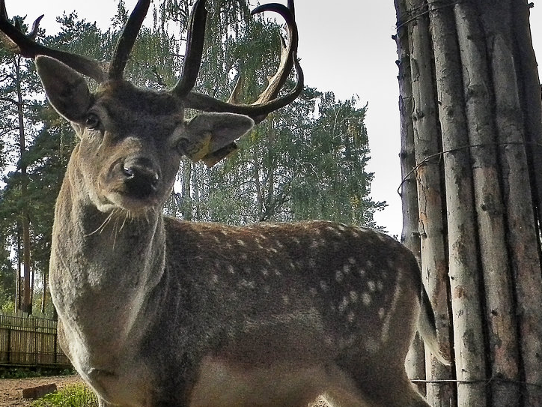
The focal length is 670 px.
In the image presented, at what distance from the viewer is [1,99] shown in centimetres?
1851

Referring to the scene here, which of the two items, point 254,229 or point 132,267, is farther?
point 254,229

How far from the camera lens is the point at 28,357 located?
45.5 feet

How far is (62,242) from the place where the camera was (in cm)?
252

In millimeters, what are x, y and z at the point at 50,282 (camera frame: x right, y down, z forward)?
(-856, 306, 2530)

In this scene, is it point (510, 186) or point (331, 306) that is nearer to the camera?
point (331, 306)

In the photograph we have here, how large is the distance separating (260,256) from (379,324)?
0.59 metres

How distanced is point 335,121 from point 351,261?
11551 millimetres

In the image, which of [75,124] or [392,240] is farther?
[392,240]

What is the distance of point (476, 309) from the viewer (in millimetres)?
3352

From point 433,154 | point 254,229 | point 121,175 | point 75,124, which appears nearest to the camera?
point 121,175

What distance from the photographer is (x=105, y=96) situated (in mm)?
2463

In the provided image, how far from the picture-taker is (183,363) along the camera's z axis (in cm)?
241

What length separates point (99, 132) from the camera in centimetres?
242

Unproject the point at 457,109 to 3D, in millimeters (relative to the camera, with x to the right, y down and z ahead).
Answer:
(963, -488, 3609)

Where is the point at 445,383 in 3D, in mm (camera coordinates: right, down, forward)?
(874, 905, 3454)

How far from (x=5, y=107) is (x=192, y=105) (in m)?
17.8

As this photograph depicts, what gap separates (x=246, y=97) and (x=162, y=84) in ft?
4.92

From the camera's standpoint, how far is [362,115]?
15013 millimetres

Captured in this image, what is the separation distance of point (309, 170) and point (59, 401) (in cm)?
813

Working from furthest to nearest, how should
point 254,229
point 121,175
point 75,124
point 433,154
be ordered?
point 433,154 > point 254,229 > point 75,124 > point 121,175

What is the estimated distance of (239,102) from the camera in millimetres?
3488

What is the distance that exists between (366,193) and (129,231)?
11.3 meters
